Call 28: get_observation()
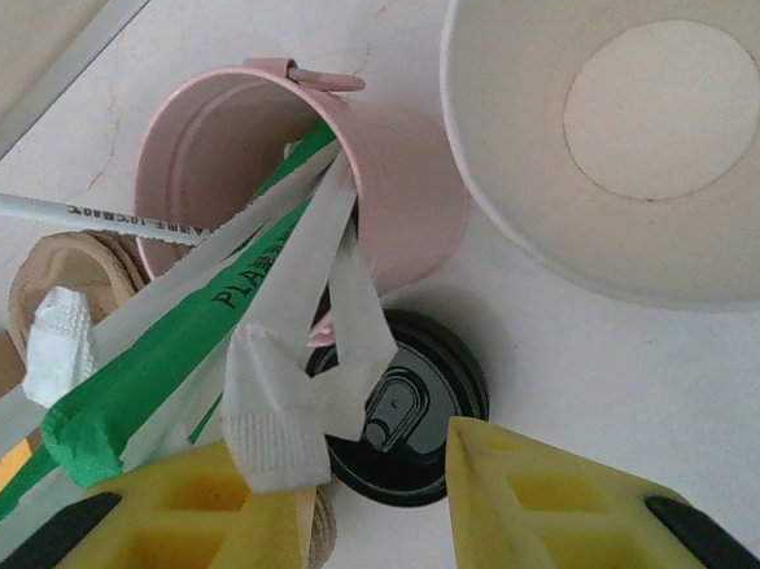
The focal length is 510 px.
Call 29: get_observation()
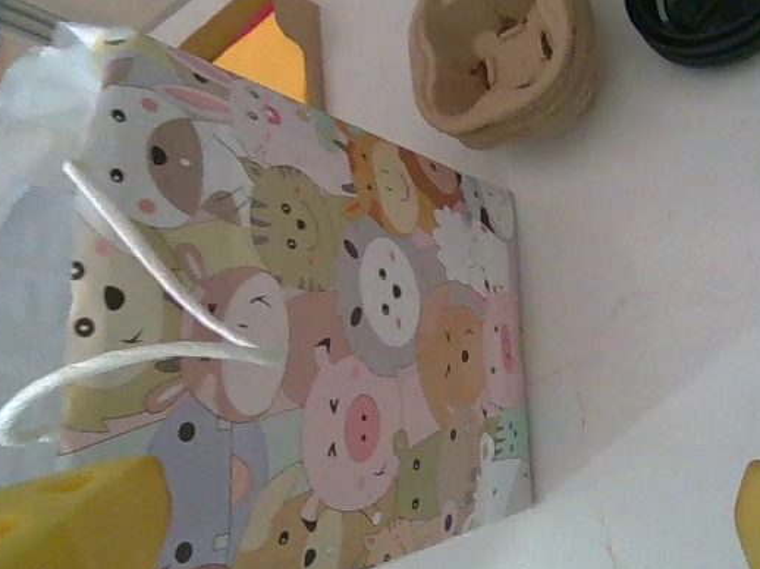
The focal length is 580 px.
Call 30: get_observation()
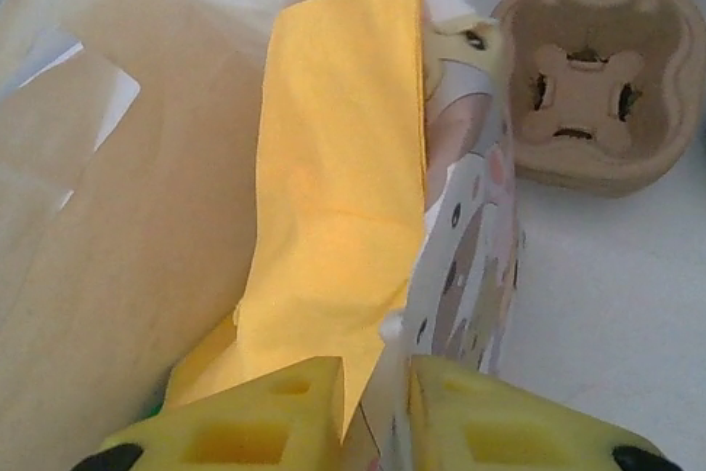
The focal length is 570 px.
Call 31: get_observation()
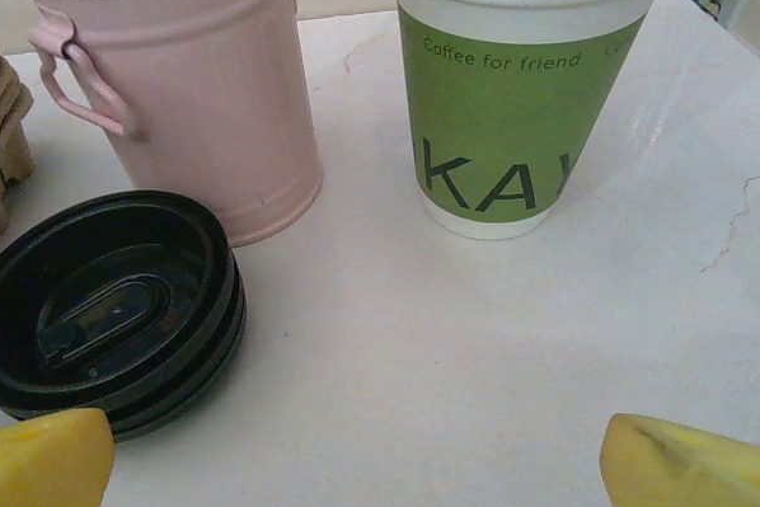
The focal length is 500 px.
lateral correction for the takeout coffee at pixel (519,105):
right
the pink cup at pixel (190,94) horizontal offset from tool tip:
0.058m left
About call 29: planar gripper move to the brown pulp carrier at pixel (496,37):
0.029m right, 0.046m up
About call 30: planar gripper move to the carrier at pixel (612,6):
0.119m right, 0.022m up
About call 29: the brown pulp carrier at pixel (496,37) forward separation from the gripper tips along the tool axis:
0.331m
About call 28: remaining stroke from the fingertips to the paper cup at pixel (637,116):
0.114m
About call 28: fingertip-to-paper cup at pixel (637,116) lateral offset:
0.090m right
